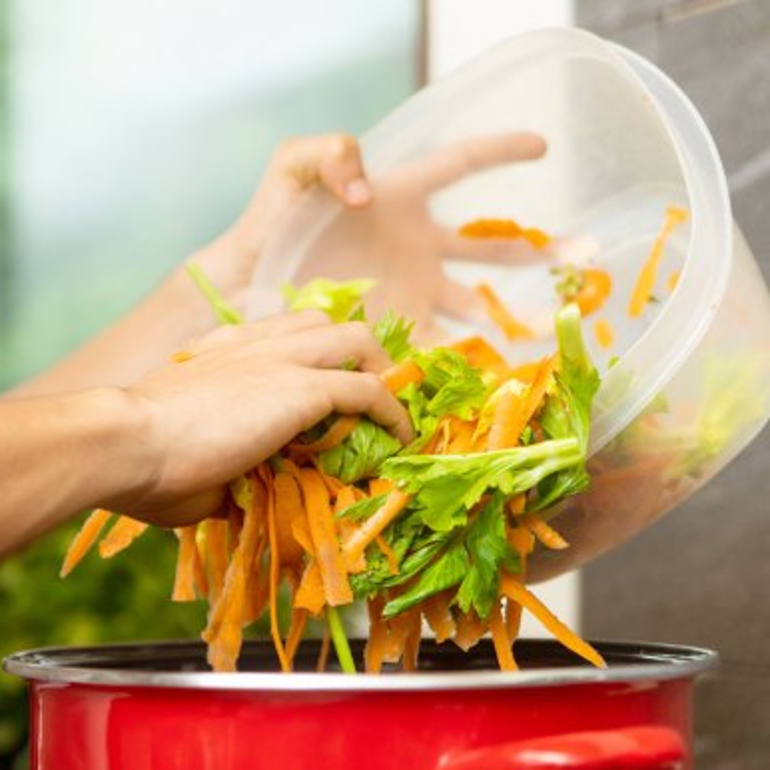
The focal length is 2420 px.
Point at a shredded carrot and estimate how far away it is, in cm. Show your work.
Location: (653, 262)
Endpoints: (633, 316), (677, 208)
Size in the image = sqrt((677 - 633)^2 + (316 - 208)^2) = 117 px
Real size: about 4.6 cm
Distance = focal length * real size / size in the image = 2420 * 4.6 / 117 = 95.1 cm
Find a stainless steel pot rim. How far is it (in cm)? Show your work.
Location: (274, 681)
Endpoints: (4, 669), (717, 663)
Size in the image = sqrt((717 - 4)^2 + (669 - 663)^2) = 713 px
Real size: about 24.8 cm
Distance = focal length * real size / size in the image = 2420 * 24.8 / 713 = 84.2 cm
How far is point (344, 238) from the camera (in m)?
1.04
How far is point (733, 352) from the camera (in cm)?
85.6
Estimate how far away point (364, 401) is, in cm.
86.4
